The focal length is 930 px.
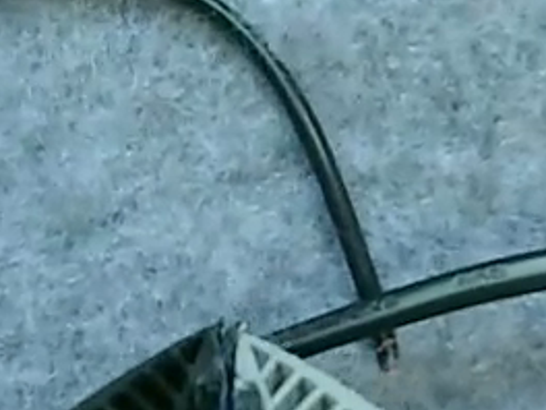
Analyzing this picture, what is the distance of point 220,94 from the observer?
14.2 centimetres

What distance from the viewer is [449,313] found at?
131 mm

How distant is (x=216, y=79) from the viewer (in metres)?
0.142

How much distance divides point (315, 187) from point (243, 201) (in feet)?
0.037

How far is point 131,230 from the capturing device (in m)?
0.143

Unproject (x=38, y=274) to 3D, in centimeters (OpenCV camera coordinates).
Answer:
(-3.7, 1.1, 14.6)

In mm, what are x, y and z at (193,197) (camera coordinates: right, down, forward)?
(-12, -1, 142)

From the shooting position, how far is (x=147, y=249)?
14.2cm

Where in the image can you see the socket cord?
(538, 274)

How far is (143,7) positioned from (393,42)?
4.0 cm

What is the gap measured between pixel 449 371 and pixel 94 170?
0.203 feet

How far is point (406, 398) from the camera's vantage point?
13.1 centimetres

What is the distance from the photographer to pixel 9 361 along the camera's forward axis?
146 millimetres

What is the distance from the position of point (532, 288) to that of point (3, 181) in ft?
0.274

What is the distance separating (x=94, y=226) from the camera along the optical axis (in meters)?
0.145
